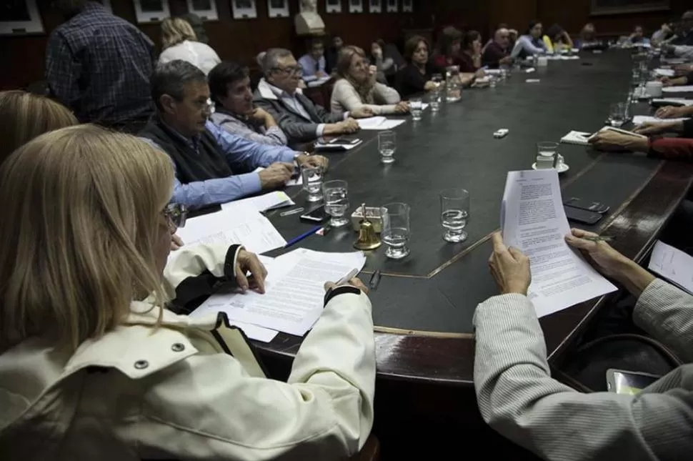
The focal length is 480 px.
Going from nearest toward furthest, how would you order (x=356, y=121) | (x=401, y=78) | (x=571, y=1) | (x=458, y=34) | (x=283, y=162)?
(x=283, y=162), (x=356, y=121), (x=401, y=78), (x=458, y=34), (x=571, y=1)

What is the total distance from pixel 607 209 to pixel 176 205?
1.43 metres

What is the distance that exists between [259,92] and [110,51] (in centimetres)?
96

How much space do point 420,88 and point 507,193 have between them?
3.69 meters

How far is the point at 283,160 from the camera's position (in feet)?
7.80

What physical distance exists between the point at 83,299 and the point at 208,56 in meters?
3.62

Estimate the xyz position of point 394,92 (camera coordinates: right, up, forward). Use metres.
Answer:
(0.40, 1.14, 3.98)

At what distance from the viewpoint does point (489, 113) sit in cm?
311

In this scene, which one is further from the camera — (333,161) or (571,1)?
(571,1)

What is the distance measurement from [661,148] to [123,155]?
2.06 meters

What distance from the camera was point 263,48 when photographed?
20.7 ft

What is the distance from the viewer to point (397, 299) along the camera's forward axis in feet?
3.72

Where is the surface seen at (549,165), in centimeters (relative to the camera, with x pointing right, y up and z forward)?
(81, 26, 192)

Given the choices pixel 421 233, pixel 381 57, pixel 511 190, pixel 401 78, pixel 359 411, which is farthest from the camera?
pixel 381 57

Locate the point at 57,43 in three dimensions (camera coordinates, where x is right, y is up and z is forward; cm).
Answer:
(-177, 114, 293)

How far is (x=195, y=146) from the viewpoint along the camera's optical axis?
2.20m

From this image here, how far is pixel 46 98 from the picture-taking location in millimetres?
1473

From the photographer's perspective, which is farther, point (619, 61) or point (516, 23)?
point (516, 23)

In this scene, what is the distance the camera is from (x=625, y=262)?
1129 millimetres

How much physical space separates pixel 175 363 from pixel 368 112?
2874 mm

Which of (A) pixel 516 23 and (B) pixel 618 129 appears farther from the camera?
(A) pixel 516 23

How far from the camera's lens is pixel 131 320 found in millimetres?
691

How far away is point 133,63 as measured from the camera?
123 inches
